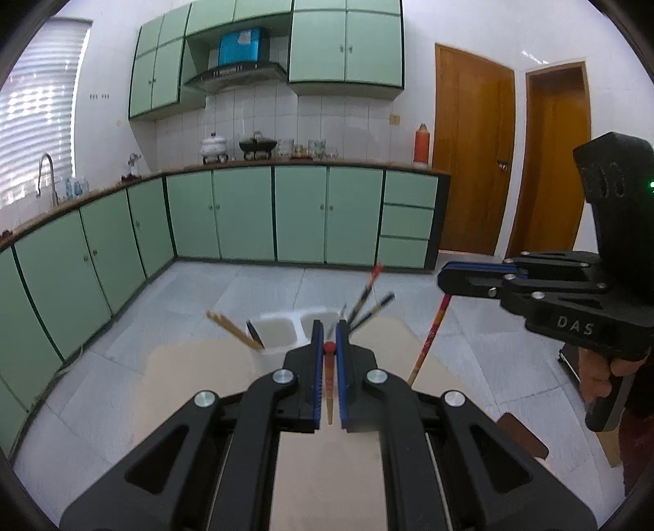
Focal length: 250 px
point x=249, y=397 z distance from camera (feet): 0.2
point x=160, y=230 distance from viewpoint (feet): 5.5
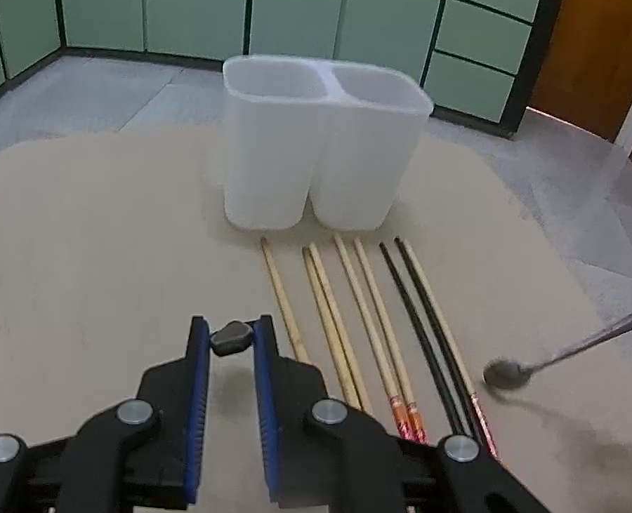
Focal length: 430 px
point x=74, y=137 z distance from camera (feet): 1.3
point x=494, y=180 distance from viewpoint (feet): 1.6
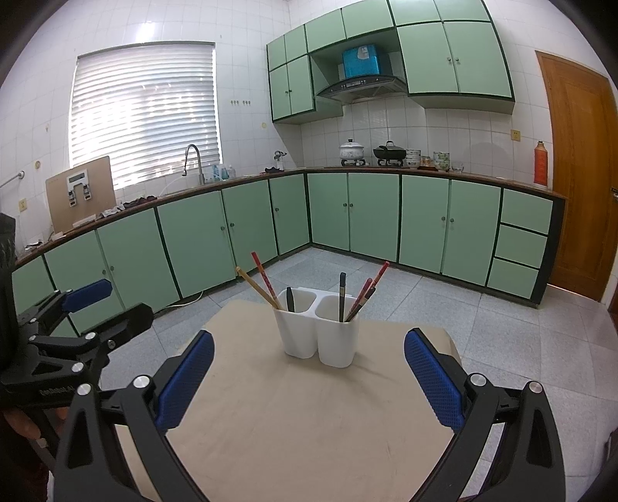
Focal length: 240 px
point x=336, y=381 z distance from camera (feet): 1.3
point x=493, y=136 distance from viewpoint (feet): 4.2
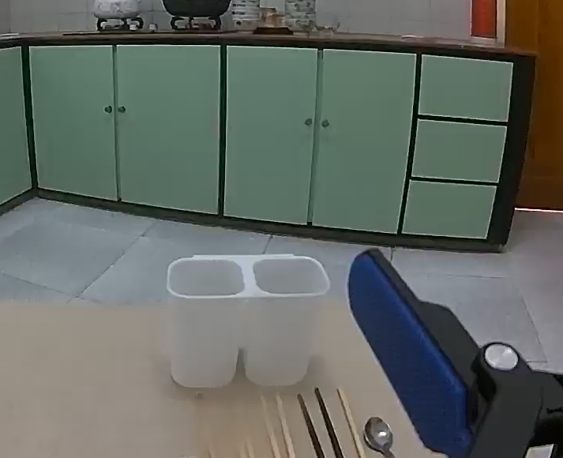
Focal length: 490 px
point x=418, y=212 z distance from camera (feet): 6.1
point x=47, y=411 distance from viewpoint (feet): 1.4
